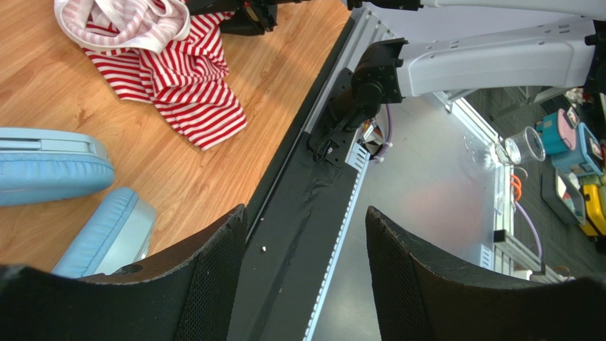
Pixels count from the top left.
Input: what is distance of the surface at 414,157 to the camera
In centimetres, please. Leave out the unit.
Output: 61.6
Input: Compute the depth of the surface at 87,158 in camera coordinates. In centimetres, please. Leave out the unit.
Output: 24.9
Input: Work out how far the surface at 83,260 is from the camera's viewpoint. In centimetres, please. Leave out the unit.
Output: 21.5
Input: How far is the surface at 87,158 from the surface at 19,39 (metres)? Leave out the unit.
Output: 0.185
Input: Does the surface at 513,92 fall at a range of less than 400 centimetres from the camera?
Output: yep
